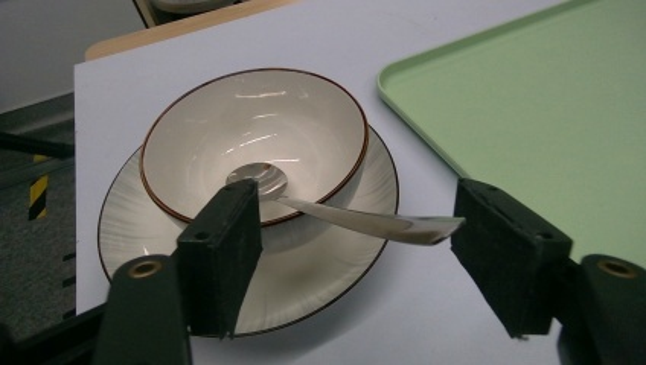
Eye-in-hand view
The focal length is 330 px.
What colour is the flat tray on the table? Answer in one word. Green
how far away is the ribbed plate at (122, 228) from the camera in this shot
[cm] Round it. around 19 centimetres
How big is the depth gap between point (118, 20) and the green tray at (532, 113), in cm? Round it. around 89 centimetres
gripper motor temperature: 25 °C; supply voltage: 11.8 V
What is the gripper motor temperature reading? 25 °C
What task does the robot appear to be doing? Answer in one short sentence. It seems to be handling tableware, with its gripper positioned around a spoon at a bowl.
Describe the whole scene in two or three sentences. A pale bowl with a brown rim sits on a dark-rimmed plate on a white table, with a metal spoon resting against it. A light green tray lies to the right. Two black gripper fingers reach in from the bottom of the view, and a dark floor with a yellow and black striped marking shows at the left.
Estimate the distance between the camera and the white bowl at (252, 145). [cm] Round it. around 22 centimetres
Tell me how far it is between the green tray at (532, 113) and point (52, 169). [cm] Round it. around 142 centimetres
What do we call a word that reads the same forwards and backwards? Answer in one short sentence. It is called a palindrome.
